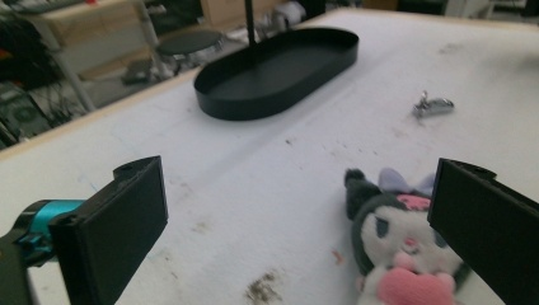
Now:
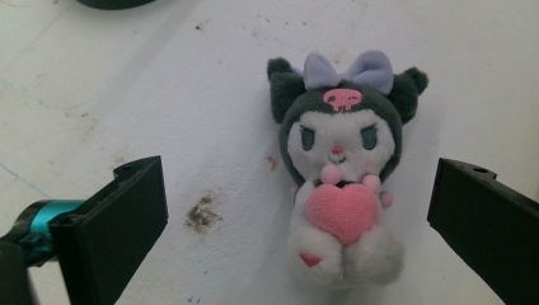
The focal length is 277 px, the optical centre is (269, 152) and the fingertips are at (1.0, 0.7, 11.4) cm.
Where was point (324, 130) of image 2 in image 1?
[399, 222]
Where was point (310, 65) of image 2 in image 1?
[386, 174]
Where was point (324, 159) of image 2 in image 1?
[398, 247]
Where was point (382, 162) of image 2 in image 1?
[454, 262]
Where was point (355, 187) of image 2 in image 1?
[429, 276]
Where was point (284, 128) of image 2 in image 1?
[357, 220]
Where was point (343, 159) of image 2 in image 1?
[416, 251]
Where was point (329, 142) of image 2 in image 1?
[403, 232]
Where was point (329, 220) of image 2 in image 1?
[403, 298]
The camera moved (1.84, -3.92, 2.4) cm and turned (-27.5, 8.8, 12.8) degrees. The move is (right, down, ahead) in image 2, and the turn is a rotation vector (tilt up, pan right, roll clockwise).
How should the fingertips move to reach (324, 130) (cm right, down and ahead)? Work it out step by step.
Match in image 1: (399, 222)
Lens distortion: small
Without the rotation = (399, 222) rotated by (27.5, -8.8, -12.8) degrees = (349, 62)
Disparity in y = 62 − 130 = -68 px
Pixels from centre = 62 − 152 = -90 px
Depth = (focal length × move down − pixels from centre × move ahead) / disparity = (277 × (-3.92) − (-90) × 2.4) / (-68) = (-1085.84 − (-216)) / (-68) = -869.84 / (-68) = 12.8 cm
Right of the camera = (x − centre x) × depth / focal length = (324 − 269) × 12.8 / 277 = 2.5 cm
Down from the camera = (y − centre y) × depth / focal length = (130 − 152) × 12.8 / 277 = -1.0 cm
Offset = (right, down, depth) − fingertips = (2.5, -1.0, 12.8) − (1.0, 0.7, 11.4) = (1.5, -1.7, 1.4) cm
Is that point where the fingertips would close? no
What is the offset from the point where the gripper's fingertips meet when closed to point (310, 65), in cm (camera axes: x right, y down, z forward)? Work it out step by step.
Match in image 1: (386, 174)
Lens distortion: small
Without the rotation = (386, 174) rotated by (27.5, -8.8, -12.8) degrees = (334, 14)
Disparity in y = 14 − 65 = -51 px
Pixels from centre = 14 − 152 = -138 px
Depth = (focal length × move down − pixels from centre × move ahead) / disparity = (277 × (-3.92) − (-138) × 2.4) / (-51) = (-1085.84 − (-331.2)) / (-51) = -754.64 / (-51) = 14.8 cm
Right of the camera = (x − centre x) × depth / focal length = (310 − 269) × 14.8 / 277 = 2.2 cm
Down from the camera = (y − centre y) × depth / focal length = (65 − 152) × 14.8 / 277 = -4.6 cm
Offset = (right, down, depth) − fingertips = (2.2, -4.6, 14.8) − (1.0, 0.7, 11.4) = (1.2, -5.3, 3.4) cm
Is that point where the fingertips would close? no
